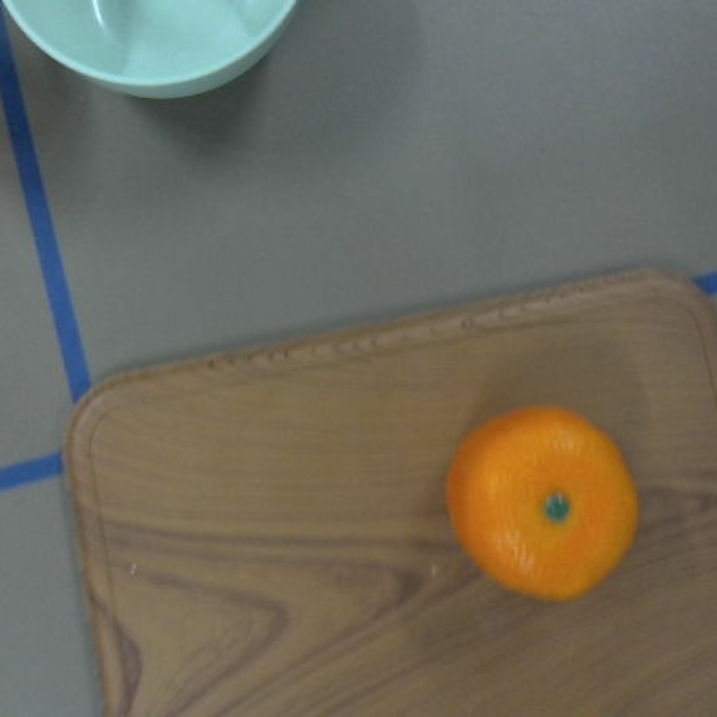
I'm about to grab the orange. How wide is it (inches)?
2.8 in
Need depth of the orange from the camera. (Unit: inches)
10.6 in
